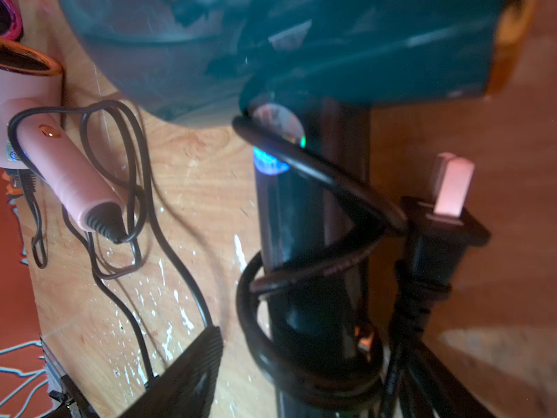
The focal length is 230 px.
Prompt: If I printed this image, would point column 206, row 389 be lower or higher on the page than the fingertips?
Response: lower

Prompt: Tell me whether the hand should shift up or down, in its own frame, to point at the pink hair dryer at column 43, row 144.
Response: up

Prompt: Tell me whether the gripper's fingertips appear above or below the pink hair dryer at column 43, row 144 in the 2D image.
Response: below

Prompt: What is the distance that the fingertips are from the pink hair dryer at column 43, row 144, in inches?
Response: roughly 11.0 inches

